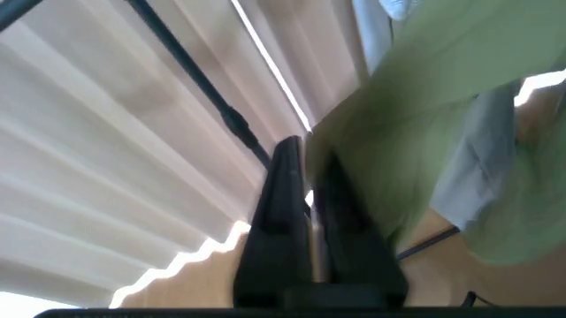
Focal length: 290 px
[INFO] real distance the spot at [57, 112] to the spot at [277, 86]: 57.7 centimeters.
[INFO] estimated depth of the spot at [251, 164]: 106.0 centimeters.
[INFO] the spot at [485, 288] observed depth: 86.7 centimeters.
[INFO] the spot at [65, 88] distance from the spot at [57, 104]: 5.5 centimeters.
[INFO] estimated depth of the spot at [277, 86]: 83.9 centimeters.
